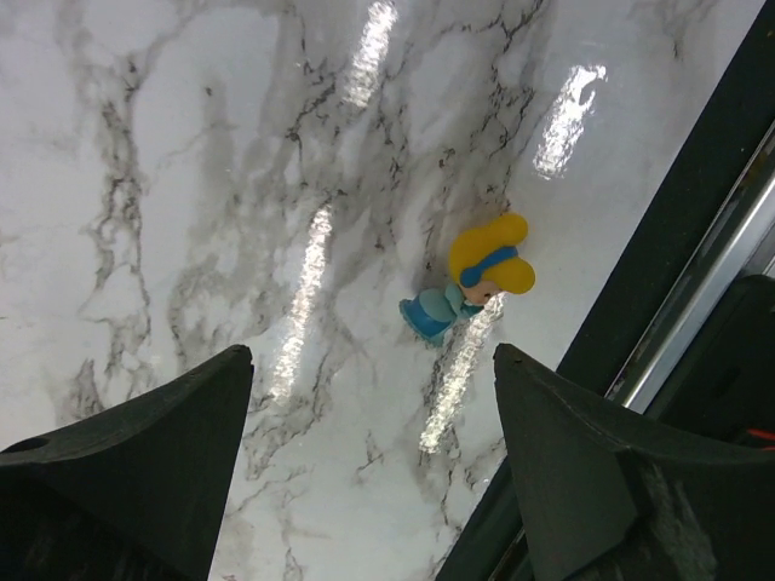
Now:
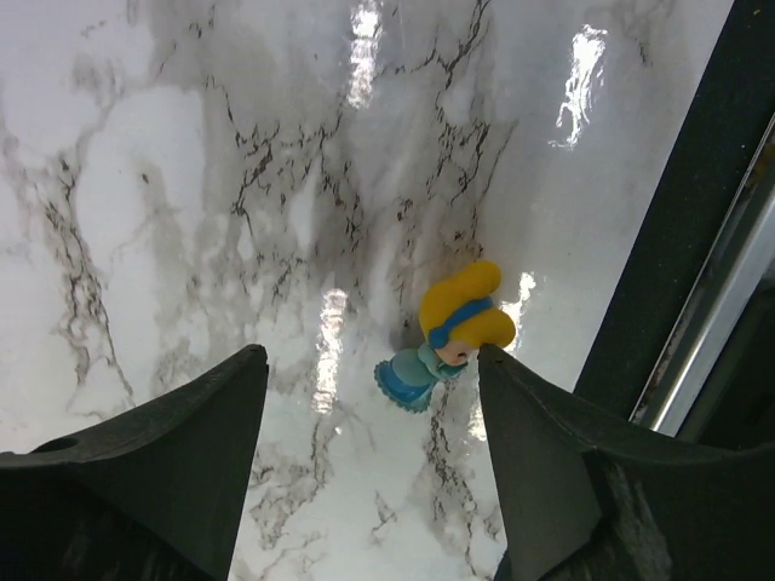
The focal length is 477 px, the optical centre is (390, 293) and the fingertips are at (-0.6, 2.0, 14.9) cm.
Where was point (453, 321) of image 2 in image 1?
[486, 263]
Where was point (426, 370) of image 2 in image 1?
[450, 308]
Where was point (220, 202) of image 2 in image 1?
[277, 125]
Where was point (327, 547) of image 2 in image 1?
[310, 483]
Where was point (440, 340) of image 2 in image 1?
[472, 279]
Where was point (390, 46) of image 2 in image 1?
[461, 4]
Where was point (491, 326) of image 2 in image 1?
[516, 272]
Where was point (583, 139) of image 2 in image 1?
[613, 117]
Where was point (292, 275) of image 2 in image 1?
[331, 205]
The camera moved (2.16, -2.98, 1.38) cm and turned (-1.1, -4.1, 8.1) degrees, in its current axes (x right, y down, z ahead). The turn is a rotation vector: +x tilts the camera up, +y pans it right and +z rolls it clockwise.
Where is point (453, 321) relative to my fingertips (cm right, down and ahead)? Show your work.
In image 1: (486, 263)
Lens distortion: small
With the camera's turn undone = (486, 263) rotated by (1.1, 4.1, -8.1) degrees = (516, 237)
Parallax in y = 237 − 321 = -84 px
Pixels from centre = 237 − 293 = -56 px
Depth = (focal length × move down − pixels from centre × move ahead) / parallax = (477 × (-2.98) − (-56) × 1.38) / (-84) = (-1421.46 − (-77.28)) / (-84) = -1344.18 / (-84) = 16.0 cm
Right of the camera = (x − centre x) × depth / focal length = (453 − 390) × 16.0 / 477 = 2.1 cm
Down from the camera = (y − centre y) × depth / focal length = (321 − 293) × 16.0 / 477 = 0.9 cm
Offset = (right, down, depth) − fingertips = (2.1, 0.9, 16.0) − (-0.6, 2.0, 14.9) = (2.7, -1.1, 1.1) cm
Between the fingers? maybe
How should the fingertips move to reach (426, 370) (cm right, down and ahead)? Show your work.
In image 1: (450, 308)
Lens distortion: small
With the camera's turn undone = (450, 308) rotated by (1.1, 4.1, -8.1) degrees = (486, 288)
Parallax in y = 288 − 370 = -82 px
Pixels from centre = 288 − 293 = -5 px
Depth = (focal length × move down − pixels from centre × move ahead) / parallax = (477 × (-2.98) − (-5) × 1.38) / (-82) = (-1421.46 − (-6.9)) / (-82) = -1414.56 / (-82) = 17.3 cm
Right of the camera = (x − centre x) × depth / focal length = (426 − 390) × 17.3 / 477 = 1.3 cm
Down from the camera = (y − centre y) × depth / focal length = (370 − 293) × 17.3 / 477 = 2.8 cm
Offset = (right, down, depth) − fingertips = (1.3, 2.8, 17.3) − (-0.6, 2.0, 14.9) = (1.9, 0.8, 2.4) cm
Between the fingers? no
